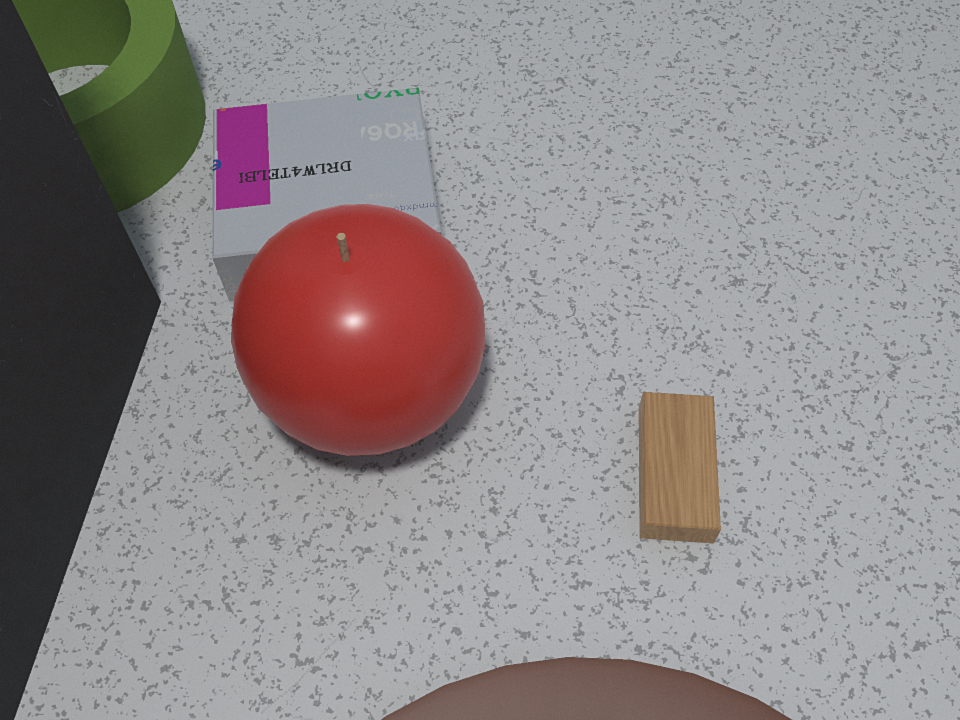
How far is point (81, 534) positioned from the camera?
318 mm

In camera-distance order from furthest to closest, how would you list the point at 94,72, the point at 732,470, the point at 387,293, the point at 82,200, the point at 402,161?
the point at 94,72
the point at 402,161
the point at 732,470
the point at 82,200
the point at 387,293

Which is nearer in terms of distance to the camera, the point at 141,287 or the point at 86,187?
the point at 86,187

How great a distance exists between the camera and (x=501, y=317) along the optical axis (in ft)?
1.186

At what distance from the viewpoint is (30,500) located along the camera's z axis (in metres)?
0.285

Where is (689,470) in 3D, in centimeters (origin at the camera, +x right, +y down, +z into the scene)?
(6.7, 3.5, 31.4)

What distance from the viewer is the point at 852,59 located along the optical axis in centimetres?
43.2

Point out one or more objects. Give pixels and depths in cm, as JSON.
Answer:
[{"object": "box", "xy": [313, 167], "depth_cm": 36.4}]

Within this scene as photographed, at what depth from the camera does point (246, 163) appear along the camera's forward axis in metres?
0.366

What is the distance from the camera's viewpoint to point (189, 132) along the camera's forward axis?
399 millimetres

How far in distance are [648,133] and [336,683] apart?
0.824 feet

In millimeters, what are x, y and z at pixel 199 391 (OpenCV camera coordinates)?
(-99, 11, 346)

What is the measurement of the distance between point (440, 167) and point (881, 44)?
20.8cm

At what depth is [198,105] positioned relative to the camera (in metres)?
0.406

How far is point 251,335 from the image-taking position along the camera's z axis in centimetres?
28.7

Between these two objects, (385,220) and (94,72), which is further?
(94,72)

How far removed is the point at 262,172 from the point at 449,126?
3.50 inches

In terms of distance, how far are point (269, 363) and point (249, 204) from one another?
0.095 m
